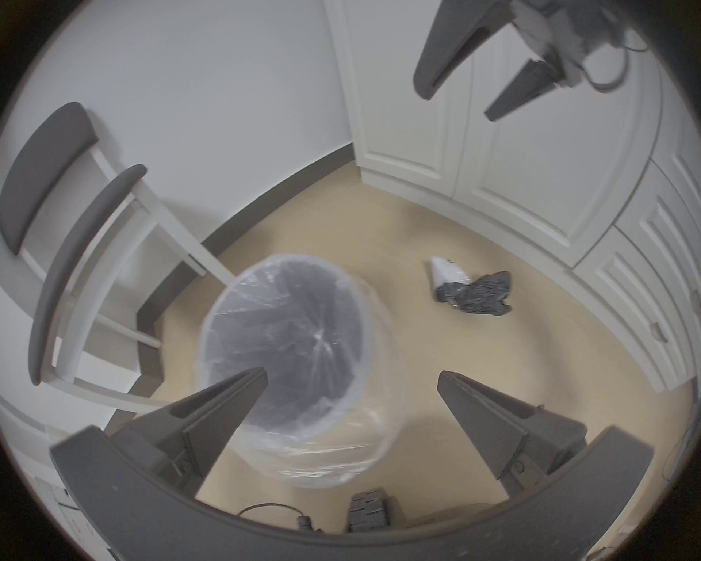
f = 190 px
1. i need the depth for the spot at pixel 452,184
1: 26 centimetres
2: 84 centimetres
3: 46 centimetres
4: 152 centimetres
3
2. Along the viewing direction, how far away is the spot at pixel 405,168?
1: 28 centimetres
2: 54 centimetres
2
3. Compute the norm of the vector from the spot at pixel 353,124 to the spot at pixel 245,244.
1: 30 centimetres
2: 117 centimetres
3: 59 centimetres
4: 15 centimetres
3
4. Need to know the nearer one: the spot at pixel 468,338 or the spot at pixel 353,124.
1: the spot at pixel 468,338
2: the spot at pixel 353,124
1
5. depth check: the spot at pixel 215,312 vs the spot at pixel 245,244, which is farther
1: the spot at pixel 215,312
2: the spot at pixel 245,244
2
6. How far is the spot at pixel 450,250 from where the picture was taken?
1: 24 centimetres
2: 51 centimetres
3: 236 centimetres
4: 110 centimetres
2
7. Please compute the straight-line distance between the spot at pixel 405,168 and the spot at pixel 215,312.
1: 38 centimetres
2: 23 centimetres
3: 63 centimetres
4: 14 centimetres
3
8. Checking: how far is the spot at pixel 452,184 from the spot at pixel 450,250?
1: 42 centimetres
2: 19 centimetres
2
